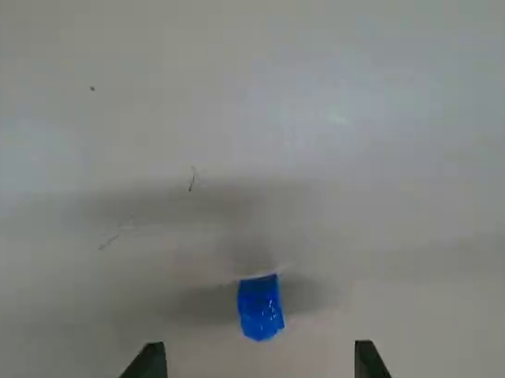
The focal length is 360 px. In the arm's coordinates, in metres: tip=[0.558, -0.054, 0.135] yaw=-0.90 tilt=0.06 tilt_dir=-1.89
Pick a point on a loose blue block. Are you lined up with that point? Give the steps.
Loose blue block: pixel (259, 307)
Spot straight below the gripper: (266, 262)
Error right in the image ≈ -0.005 m
Error up in the image ≈ -0.020 m
Image right, in the arm's axes = (cos(yaw), sin(yaw)) = (cos(-0.90), sin(-0.90)) = (0.622, -0.783)
Image up, in the arm's axes = (-sin(yaw), cos(yaw)) = (0.783, 0.622)
Move = error right · image right + error up · image up = -0.005 · (0.622, -0.783) + (-0.020) · (0.783, 0.622) = (-0.019, -0.009) m
Target = tip + move = (0.558, -0.054) + (-0.019, -0.009) = (0.539, -0.063) m
Distance to move = √((-0.019)² + (-0.009)²) = 0.021 m
Lined up (within 0.02 m)? 0.021 ≥ 0.02, so no
